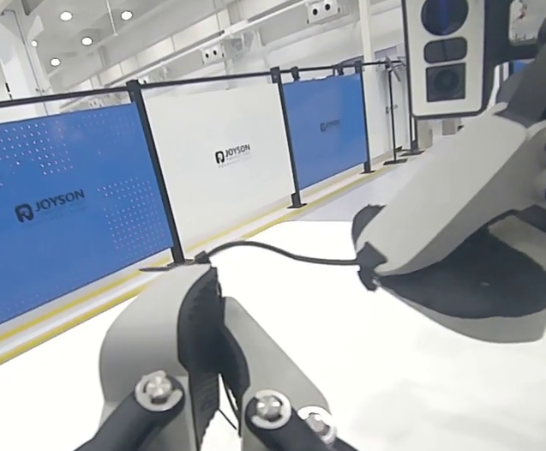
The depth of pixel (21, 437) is 301 mm.
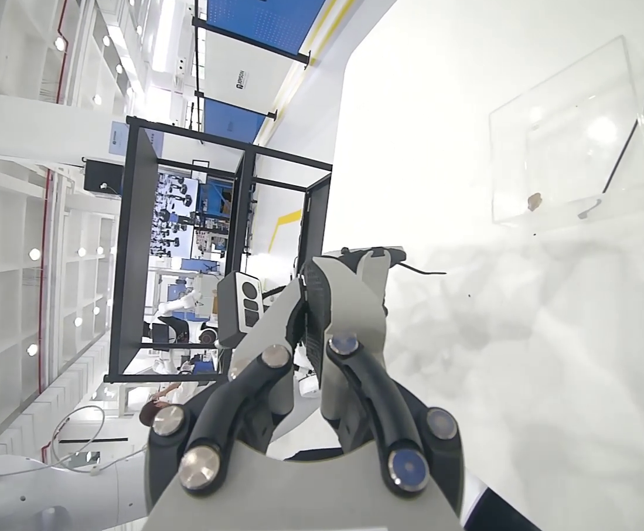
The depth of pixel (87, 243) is 4405 mm.
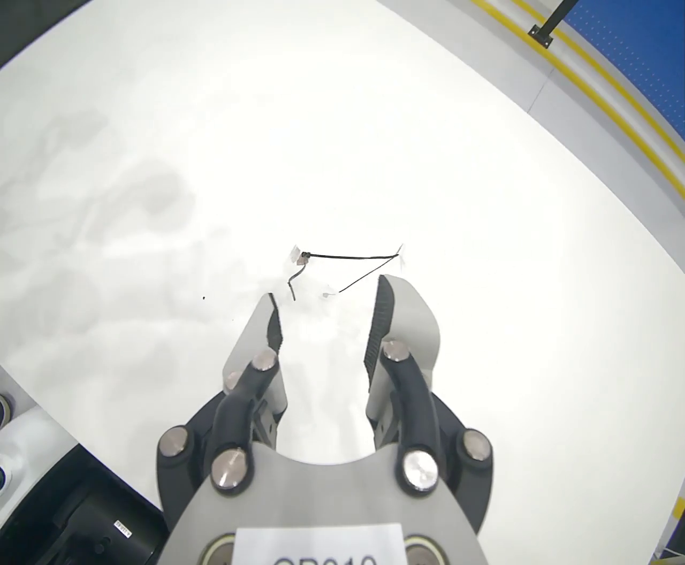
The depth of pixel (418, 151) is 294 mm.
